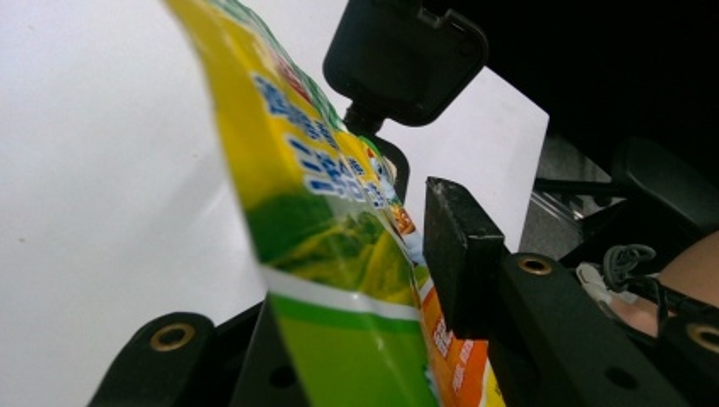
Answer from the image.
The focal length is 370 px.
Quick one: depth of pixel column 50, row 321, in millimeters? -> 195 millimeters.
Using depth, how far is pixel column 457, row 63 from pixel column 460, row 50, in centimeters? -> 0.8 centimeters.
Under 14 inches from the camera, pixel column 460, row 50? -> Yes.
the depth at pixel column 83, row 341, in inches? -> 7.7 inches.
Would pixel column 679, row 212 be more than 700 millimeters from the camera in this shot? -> No.
